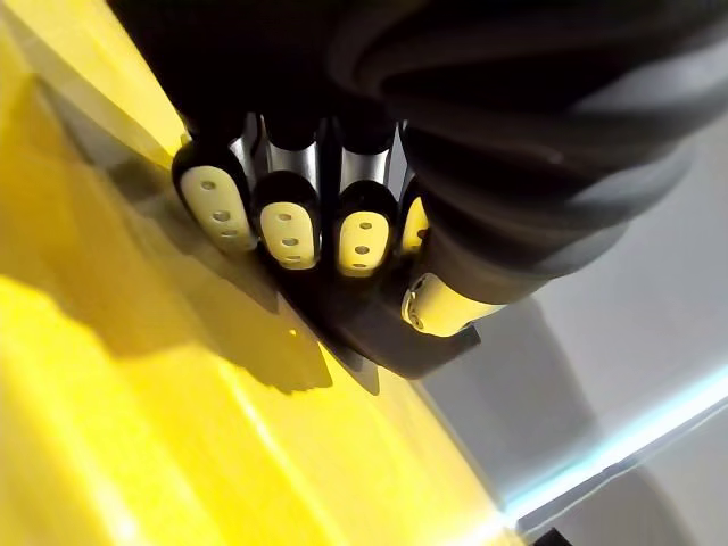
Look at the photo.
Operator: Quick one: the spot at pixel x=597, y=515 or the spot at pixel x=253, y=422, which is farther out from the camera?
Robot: The spot at pixel x=597, y=515.
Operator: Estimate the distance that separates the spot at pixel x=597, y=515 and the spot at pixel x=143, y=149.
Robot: 101.9 cm.
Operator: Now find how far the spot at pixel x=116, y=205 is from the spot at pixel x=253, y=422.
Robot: 5.0 cm.
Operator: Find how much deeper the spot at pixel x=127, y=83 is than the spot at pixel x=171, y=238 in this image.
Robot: 2.4 cm.
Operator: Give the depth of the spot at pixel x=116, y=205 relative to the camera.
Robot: 6.7 cm.
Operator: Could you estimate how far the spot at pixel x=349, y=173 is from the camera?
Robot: 8.6 cm.
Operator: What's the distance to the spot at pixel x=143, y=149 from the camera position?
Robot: 9.0 cm.
